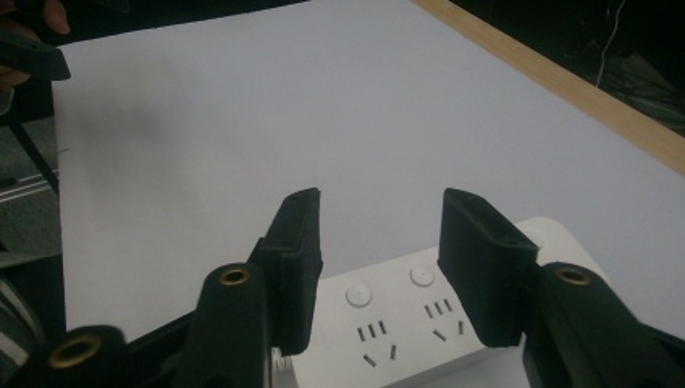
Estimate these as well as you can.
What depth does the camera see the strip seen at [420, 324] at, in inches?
Its depth is about 7.9 in.
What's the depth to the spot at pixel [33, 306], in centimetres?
I'd say 31.4 cm.
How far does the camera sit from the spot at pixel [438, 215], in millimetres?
Looks like 294 mm.
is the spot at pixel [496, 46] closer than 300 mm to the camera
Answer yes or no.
no
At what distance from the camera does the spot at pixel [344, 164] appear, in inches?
Its depth is about 12.9 in.
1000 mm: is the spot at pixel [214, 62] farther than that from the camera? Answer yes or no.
no
